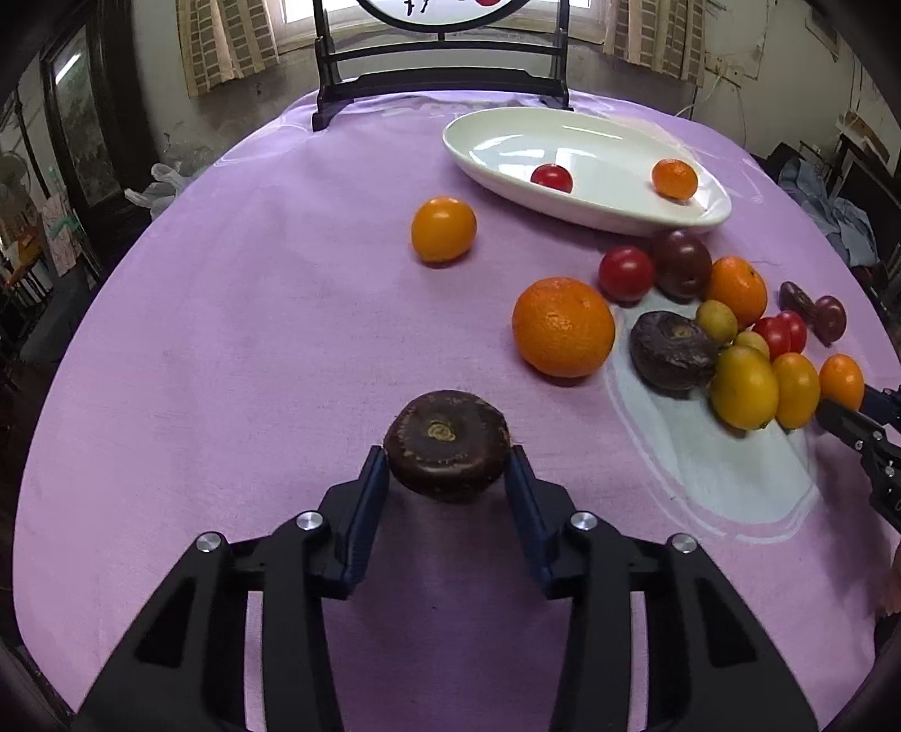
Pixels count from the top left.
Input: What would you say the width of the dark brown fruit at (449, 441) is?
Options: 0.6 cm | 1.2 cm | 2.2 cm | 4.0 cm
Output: 4.0 cm
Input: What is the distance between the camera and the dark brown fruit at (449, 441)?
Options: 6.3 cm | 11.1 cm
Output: 11.1 cm
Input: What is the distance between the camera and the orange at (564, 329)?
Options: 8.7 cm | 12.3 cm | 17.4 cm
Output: 12.3 cm
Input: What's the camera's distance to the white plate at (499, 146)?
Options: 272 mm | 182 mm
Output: 272 mm
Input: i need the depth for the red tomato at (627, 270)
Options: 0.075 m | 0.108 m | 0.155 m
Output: 0.155 m
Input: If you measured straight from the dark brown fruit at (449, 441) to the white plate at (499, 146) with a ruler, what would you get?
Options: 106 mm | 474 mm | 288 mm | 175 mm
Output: 288 mm
